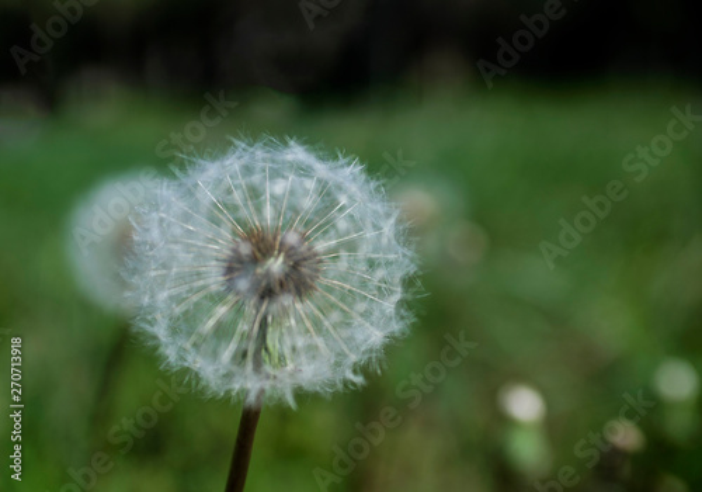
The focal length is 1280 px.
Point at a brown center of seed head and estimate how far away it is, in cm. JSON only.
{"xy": [271, 266], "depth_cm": 20.4}
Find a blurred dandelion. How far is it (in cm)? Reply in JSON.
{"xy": [106, 266], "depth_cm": 32.4}
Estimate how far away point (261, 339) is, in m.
0.205
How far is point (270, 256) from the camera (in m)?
0.205
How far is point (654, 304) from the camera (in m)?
0.400
